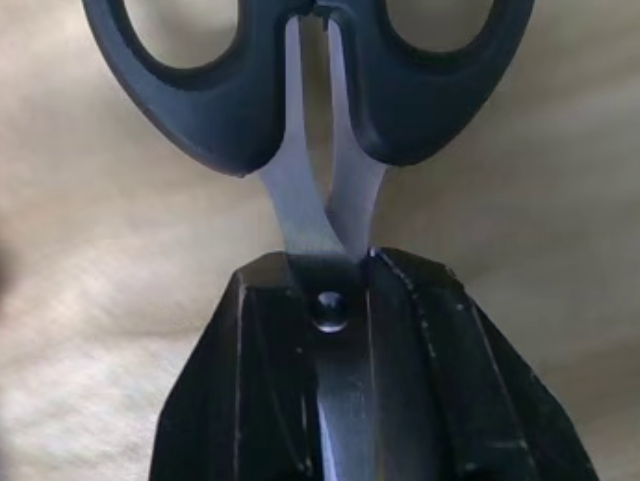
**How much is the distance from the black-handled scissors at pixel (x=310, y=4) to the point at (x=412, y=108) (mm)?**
20

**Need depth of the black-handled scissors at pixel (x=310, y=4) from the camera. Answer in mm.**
97

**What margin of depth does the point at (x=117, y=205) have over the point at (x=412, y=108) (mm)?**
24

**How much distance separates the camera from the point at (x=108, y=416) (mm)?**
121

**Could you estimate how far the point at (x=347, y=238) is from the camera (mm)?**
100

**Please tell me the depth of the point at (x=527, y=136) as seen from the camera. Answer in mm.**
120

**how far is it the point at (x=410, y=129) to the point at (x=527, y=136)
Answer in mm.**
32

